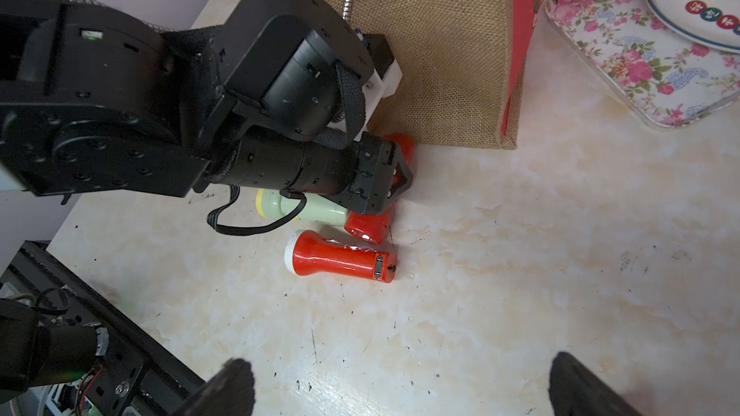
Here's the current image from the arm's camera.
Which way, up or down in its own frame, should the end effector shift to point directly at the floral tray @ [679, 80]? up
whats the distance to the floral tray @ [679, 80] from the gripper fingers 40.2 centimeters
